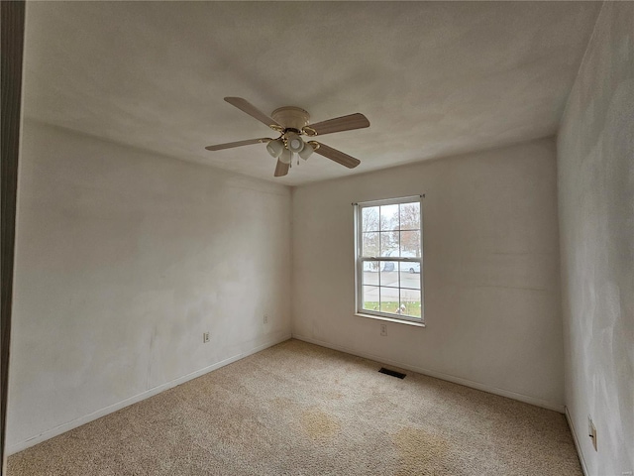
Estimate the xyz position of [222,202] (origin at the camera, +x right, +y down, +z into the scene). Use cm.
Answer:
(-114, -42, 338)

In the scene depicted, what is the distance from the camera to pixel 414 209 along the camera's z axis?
3.27 metres

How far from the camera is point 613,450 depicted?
121cm

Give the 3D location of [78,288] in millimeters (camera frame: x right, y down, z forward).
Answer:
(-1923, 404, 2270)

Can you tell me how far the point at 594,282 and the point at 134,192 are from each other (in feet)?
11.1

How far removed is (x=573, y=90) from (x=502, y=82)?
460 millimetres

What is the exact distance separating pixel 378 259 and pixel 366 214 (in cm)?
61

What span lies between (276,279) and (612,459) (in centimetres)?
344

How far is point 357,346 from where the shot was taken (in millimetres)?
3602

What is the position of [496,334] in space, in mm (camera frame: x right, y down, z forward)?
(1704, 915, 2664)

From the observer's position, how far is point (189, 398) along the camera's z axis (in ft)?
8.61

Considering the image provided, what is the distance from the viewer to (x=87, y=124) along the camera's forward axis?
211 cm

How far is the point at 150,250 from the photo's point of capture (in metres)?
2.72

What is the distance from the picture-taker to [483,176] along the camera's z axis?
275 cm

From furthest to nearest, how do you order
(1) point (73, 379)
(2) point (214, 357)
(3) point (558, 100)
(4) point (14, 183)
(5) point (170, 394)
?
(2) point (214, 357), (5) point (170, 394), (1) point (73, 379), (3) point (558, 100), (4) point (14, 183)

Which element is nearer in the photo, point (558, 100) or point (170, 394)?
point (558, 100)

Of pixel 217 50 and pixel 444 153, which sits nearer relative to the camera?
pixel 217 50

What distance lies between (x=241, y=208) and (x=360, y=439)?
108 inches

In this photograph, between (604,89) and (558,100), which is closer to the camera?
(604,89)

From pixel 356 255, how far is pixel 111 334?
106 inches

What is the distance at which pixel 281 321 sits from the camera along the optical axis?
414 cm

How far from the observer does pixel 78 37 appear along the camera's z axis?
1.24m

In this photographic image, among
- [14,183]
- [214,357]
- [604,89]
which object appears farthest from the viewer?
[214,357]
